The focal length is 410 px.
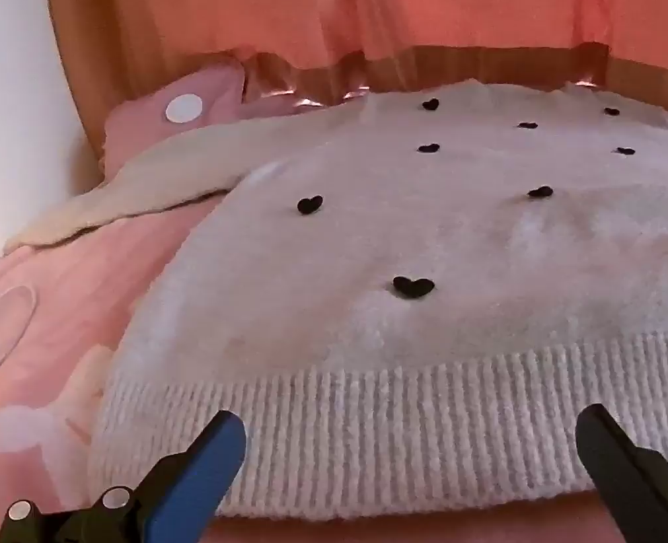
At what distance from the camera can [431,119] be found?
416mm

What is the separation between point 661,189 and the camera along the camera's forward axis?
19.2cm

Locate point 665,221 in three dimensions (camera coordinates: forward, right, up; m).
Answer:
(0.165, 0.176, 0.031)

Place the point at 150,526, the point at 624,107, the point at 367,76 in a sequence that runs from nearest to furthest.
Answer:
the point at 150,526 < the point at 624,107 < the point at 367,76

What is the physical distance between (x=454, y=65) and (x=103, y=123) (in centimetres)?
59.9

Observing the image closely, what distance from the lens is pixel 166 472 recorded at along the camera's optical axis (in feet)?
0.241

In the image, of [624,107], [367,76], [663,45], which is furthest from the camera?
[367,76]

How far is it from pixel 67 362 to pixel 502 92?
1.701ft

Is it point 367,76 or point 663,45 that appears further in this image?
point 367,76

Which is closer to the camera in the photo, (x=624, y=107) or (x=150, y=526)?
(x=150, y=526)

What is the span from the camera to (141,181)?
46.7 centimetres

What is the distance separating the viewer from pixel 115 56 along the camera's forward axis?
1.826 ft

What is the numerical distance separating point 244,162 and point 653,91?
1.640 feet

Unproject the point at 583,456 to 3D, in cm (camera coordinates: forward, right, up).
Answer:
(7.9, 6.1, -4.6)

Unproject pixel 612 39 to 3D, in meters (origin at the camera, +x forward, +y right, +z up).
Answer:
(0.347, 0.319, 0.294)

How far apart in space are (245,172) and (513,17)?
1.217ft

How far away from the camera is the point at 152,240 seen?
1.043 ft

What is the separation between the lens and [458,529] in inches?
3.90

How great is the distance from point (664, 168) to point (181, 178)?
484mm

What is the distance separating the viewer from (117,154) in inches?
20.81

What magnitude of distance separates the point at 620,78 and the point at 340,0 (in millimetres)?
371

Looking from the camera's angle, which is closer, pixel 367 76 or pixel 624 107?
pixel 624 107

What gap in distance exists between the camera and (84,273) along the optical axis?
0.305 meters
